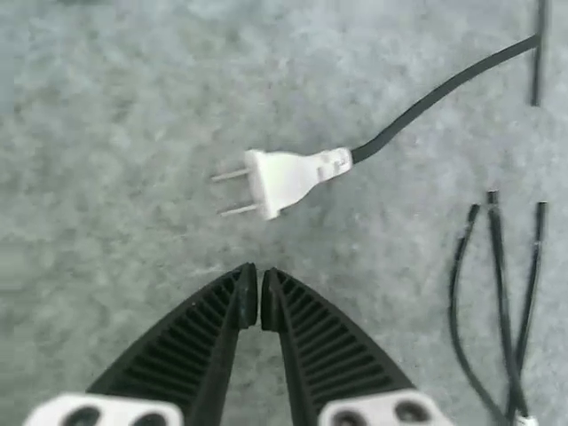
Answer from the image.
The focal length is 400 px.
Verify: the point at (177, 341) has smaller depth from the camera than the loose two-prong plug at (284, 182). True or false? True
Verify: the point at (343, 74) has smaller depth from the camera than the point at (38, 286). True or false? False
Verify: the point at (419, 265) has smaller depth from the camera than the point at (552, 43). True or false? True
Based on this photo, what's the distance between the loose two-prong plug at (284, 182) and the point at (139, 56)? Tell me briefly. roughly 6.3 centimeters
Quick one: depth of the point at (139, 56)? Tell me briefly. Somewhere near 12.8 centimeters.
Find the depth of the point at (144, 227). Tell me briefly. 13.1 centimeters from the camera.
